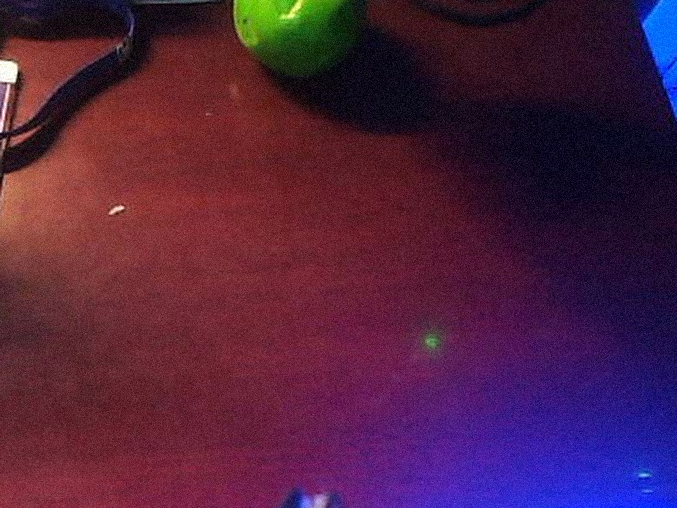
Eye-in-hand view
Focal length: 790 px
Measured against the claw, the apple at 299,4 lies left.
